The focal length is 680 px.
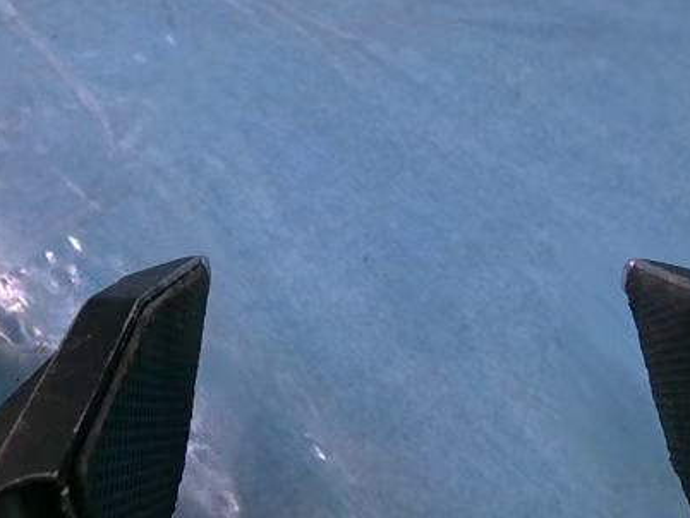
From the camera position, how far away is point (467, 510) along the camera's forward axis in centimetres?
12.2

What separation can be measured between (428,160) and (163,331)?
0.105 metres

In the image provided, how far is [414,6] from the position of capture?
212mm

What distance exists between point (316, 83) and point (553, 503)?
0.408 ft

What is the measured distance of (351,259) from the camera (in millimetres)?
155

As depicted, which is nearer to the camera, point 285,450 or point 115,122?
point 285,450

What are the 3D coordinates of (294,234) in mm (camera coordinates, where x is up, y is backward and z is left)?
(6, -159, 12)

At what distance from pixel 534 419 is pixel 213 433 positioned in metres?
0.061

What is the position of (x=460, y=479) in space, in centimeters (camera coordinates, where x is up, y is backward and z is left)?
(-4.0, -12.5, -2.1)

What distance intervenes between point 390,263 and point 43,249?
0.081m

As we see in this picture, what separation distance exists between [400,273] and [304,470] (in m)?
0.048

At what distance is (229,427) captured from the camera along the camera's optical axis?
0.132 metres

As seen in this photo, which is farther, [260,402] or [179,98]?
[179,98]

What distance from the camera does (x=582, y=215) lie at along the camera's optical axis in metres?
0.161

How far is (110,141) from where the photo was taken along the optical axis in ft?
0.589

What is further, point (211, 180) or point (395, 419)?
point (211, 180)

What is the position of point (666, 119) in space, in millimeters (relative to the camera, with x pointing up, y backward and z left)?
(37, -180, -86)

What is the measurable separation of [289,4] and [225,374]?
13.0cm

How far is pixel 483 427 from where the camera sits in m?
0.131

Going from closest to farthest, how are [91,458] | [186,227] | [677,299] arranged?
[91,458] → [677,299] → [186,227]

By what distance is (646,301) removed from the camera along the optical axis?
0.327ft

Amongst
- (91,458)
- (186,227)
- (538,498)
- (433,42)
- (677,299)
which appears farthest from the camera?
(433,42)

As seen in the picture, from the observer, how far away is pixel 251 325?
0.145m
